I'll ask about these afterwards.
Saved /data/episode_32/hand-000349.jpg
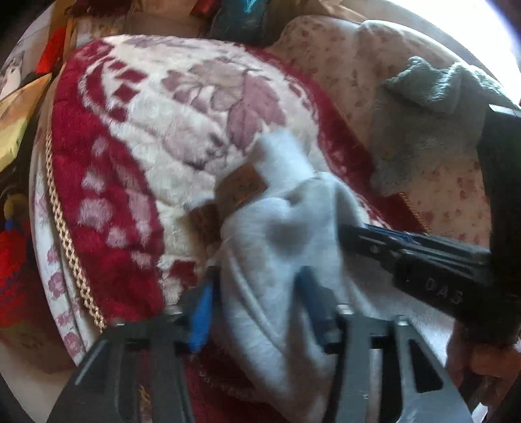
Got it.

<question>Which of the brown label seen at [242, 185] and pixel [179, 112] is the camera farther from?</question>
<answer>pixel [179, 112]</answer>
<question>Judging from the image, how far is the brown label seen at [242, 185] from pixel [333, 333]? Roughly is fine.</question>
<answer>11 centimeters</answer>
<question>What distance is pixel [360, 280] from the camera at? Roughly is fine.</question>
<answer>12 centimeters</answer>
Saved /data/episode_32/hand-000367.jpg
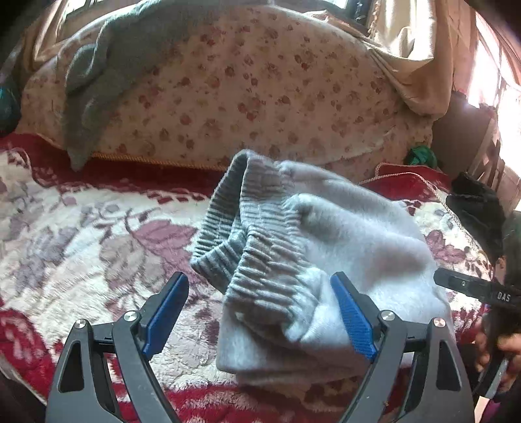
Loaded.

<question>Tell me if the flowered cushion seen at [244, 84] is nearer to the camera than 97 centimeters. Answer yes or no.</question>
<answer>yes</answer>
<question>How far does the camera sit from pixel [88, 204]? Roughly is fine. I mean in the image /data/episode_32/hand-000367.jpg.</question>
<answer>26 centimeters</answer>
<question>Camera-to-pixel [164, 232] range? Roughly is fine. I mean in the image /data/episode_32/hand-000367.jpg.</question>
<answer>26 centimeters</answer>
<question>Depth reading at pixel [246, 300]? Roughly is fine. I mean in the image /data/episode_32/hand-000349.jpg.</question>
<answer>9 centimeters</answer>
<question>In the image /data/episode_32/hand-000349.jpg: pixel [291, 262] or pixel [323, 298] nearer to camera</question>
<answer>pixel [323, 298]</answer>
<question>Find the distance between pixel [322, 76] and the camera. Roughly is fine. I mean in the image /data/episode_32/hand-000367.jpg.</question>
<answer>43 centimeters</answer>
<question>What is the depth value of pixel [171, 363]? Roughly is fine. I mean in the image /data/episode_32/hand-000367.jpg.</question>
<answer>13 centimeters</answer>
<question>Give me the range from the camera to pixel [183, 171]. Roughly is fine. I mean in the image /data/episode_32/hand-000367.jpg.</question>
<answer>41 centimeters</answer>
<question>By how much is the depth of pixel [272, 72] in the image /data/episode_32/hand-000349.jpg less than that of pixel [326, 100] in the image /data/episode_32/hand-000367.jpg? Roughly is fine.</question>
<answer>17 centimeters</answer>
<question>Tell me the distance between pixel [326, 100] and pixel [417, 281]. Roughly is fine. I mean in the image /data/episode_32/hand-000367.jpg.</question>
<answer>51 centimeters</answer>
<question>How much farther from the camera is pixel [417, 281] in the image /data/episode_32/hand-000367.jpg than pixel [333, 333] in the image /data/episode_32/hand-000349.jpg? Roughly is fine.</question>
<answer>8 centimeters</answer>
